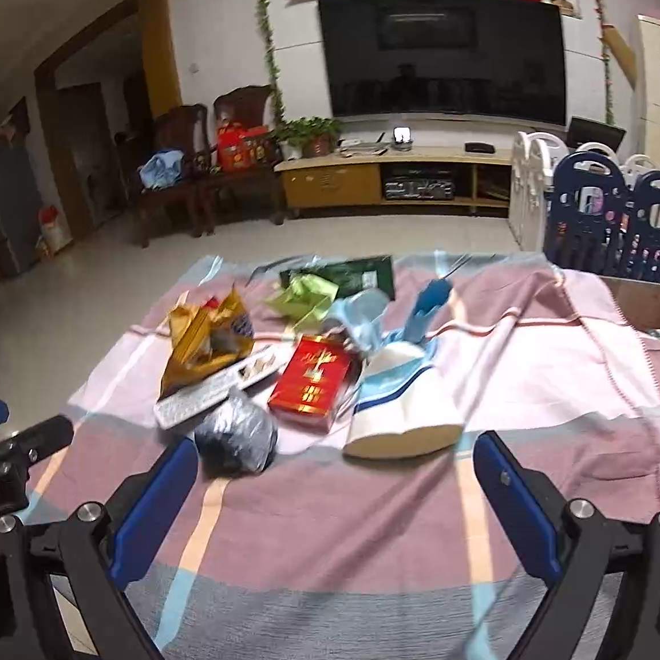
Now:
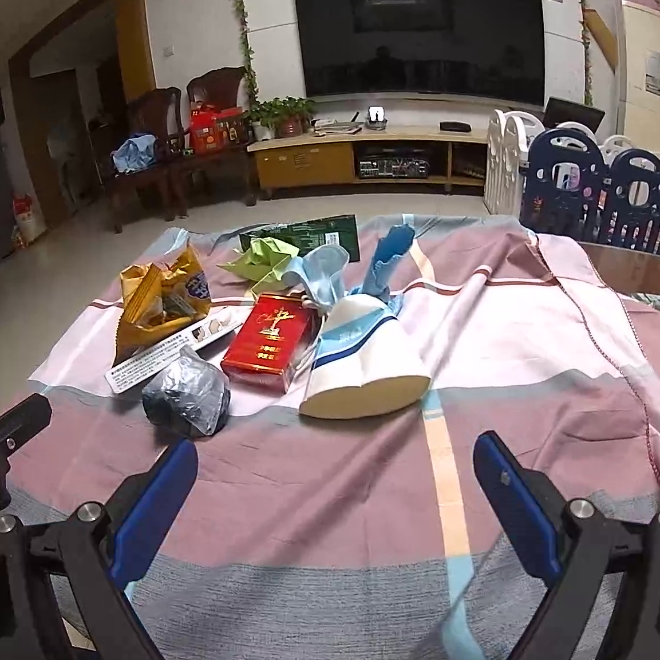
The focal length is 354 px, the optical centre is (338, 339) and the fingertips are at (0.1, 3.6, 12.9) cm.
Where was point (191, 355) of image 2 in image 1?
[240, 397]
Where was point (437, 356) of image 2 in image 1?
[469, 401]
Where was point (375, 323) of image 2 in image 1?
[414, 372]
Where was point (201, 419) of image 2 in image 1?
[251, 457]
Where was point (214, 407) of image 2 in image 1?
[263, 446]
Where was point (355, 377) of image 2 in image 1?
[397, 424]
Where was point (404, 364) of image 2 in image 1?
[442, 414]
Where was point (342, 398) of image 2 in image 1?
[384, 442]
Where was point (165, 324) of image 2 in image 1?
[212, 362]
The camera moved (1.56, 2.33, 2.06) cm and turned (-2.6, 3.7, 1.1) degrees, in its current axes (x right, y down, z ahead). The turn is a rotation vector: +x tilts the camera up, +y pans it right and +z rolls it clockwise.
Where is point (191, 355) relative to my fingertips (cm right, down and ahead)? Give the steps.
Same point in image 1: (240, 397)
Lens distortion: small
Corrected for the turn = (240, 397) rotated by (2.6, -3.7, -1.1) degrees = (217, 384)
Disparity in y = 384 − 355 = 29 px
Pixels from centre = 384 − 339 = 45 px
Depth = (focal length × move down − pixels from centre × move ahead) / disparity = (354 × 2.33 − 45 × 2.06) / 29 = (824.82 − 92.7) / 29 = 732.12 / 29 = 25.2 cm
Right of the camera ≈ -11.2 cm
Down from the camera ≈ 1.2 cm
From the fingertips = (right, down, depth) − fingertips = (-11.2, 1.2, 25.2) − (0.1, 3.6, 12.9) = (-11.3, -2.4, 12.3) cm
Is that point where the fingertips would close? no
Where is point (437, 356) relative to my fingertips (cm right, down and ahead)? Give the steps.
Same point in image 1: (469, 401)
Lens distortion: too large to triangulate
Depth ≈ 27.4 cm
Right of the camera ≈ 7.9 cm
Down from the camera ≈ 1.4 cm
From the fingertips = (right, down, depth) − fingertips = (7.9, 1.4, 27.4) − (0.1, 3.6, 12.9) = (7.8, -2.2, 14.5) cm
Is that point where the fingertips would close? no
